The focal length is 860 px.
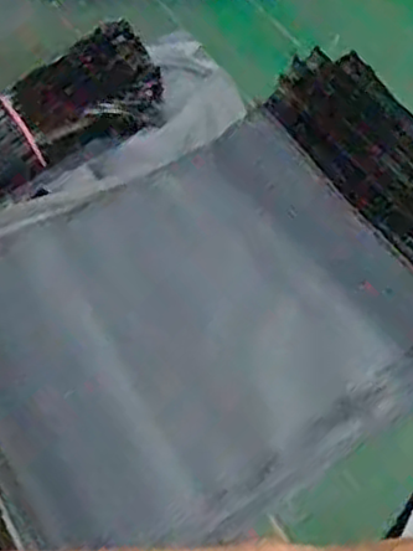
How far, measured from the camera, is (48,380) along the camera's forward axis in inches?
28.64

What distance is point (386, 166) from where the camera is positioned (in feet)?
2.483

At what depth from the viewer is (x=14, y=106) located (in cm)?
79.5

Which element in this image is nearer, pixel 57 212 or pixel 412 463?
pixel 412 463

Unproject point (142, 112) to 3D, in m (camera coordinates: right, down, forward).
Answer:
(-0.062, -0.156, 0.816)

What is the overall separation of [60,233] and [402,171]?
0.309 meters

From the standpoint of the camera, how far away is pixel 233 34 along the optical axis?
98.5cm

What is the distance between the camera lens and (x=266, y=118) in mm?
796

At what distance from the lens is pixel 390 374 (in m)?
0.665

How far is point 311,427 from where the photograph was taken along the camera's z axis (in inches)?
25.43

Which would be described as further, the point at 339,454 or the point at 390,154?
the point at 390,154

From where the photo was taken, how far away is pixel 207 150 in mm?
807

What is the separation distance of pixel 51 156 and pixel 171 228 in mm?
139

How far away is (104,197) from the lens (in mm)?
792

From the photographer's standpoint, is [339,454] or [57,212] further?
[57,212]

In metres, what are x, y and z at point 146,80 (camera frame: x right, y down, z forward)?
(-0.058, -0.188, 0.819)

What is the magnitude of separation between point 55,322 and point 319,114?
299 millimetres

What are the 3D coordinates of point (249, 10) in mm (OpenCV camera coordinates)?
(49, -312, 983)

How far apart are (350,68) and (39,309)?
35.8 cm
